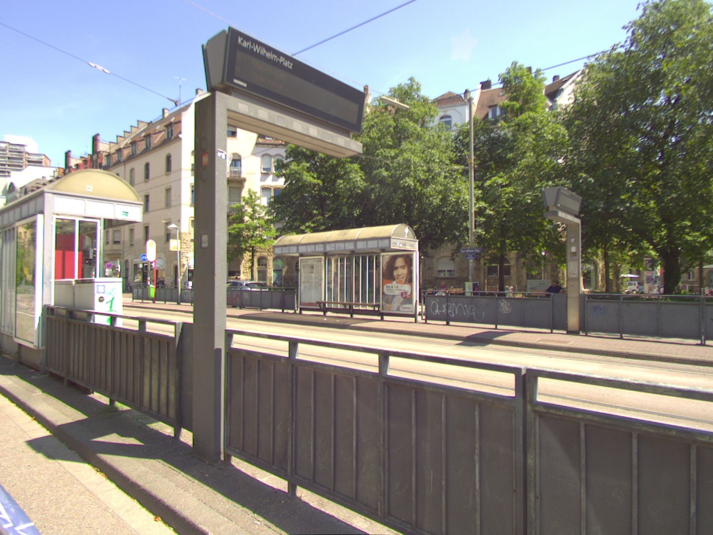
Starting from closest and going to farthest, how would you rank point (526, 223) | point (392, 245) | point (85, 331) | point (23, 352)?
point (85, 331), point (23, 352), point (392, 245), point (526, 223)

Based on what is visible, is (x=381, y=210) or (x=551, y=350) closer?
(x=551, y=350)

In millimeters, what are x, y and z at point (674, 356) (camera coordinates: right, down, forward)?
(5495, 1501, 7893)

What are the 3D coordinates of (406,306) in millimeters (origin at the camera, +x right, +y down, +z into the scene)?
(1503, 1169, 13621)

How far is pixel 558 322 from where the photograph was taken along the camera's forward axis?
431 inches

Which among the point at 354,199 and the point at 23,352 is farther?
the point at 354,199

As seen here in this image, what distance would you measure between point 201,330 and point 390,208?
13.5m

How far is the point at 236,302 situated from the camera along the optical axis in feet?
64.5

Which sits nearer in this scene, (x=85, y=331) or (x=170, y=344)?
(x=85, y=331)

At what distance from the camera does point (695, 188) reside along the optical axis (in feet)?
58.8

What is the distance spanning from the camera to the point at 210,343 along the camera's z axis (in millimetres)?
10177

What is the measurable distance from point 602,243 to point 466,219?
8421mm

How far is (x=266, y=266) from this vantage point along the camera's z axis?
149 ft

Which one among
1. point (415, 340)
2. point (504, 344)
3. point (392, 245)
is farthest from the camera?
point (392, 245)

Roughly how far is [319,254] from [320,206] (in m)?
15.5

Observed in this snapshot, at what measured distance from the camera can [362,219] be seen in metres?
26.8

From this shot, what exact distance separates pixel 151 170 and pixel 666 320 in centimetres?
4909

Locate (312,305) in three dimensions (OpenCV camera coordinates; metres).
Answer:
(-1.63, 1.35, 16.30)

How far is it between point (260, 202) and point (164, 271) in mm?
12172

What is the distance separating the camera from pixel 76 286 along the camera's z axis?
17.9 ft

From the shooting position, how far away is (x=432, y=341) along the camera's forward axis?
10.7 m

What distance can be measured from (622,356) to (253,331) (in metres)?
8.78

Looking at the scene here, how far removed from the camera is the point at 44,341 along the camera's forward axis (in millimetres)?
5966
